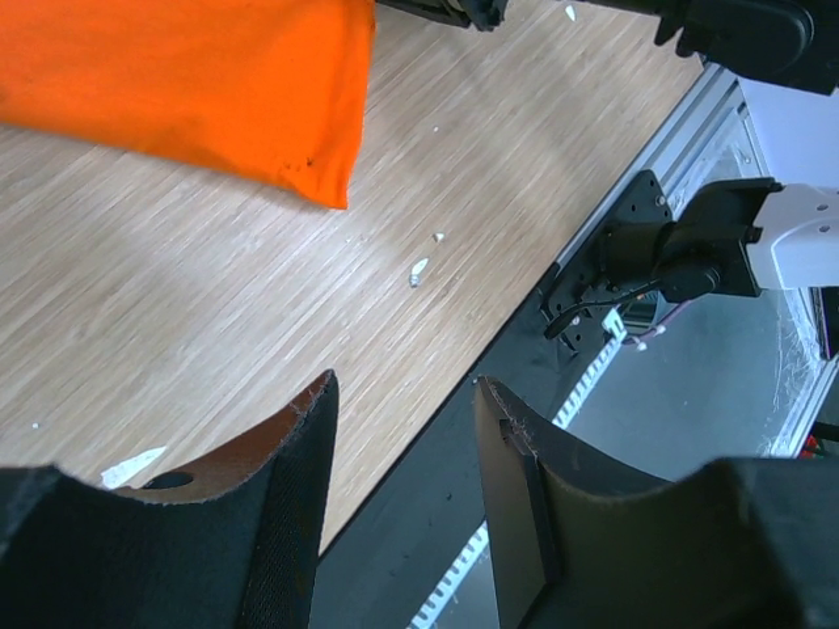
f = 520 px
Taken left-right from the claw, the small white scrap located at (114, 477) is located 0.171 m to the left.
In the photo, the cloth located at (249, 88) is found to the left of the gripper.
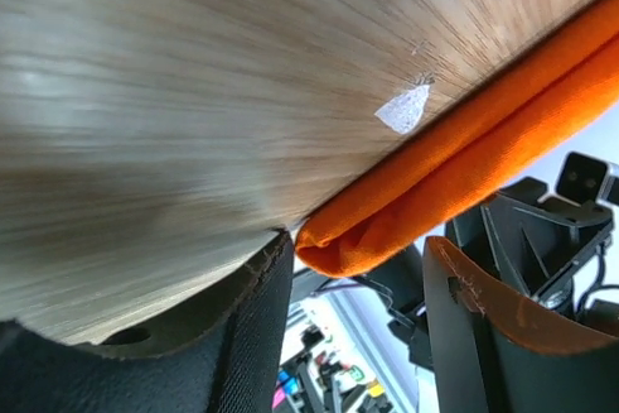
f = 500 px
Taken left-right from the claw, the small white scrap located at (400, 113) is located 0.010 m to the right.
